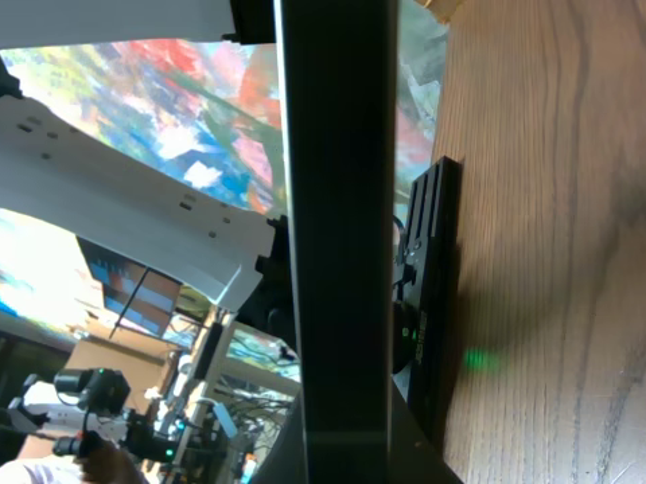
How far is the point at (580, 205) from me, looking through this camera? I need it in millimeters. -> about 286 millimeters
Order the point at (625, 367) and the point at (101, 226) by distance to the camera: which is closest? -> the point at (625, 367)
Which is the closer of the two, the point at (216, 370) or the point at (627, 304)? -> the point at (627, 304)
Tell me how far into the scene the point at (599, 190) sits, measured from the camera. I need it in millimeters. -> about 276 millimeters
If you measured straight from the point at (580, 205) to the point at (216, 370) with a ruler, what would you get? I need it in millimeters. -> about 1328 millimeters
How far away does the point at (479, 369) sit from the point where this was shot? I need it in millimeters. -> about 316 millimeters
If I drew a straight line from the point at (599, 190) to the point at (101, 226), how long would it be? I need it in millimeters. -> about 324 millimeters
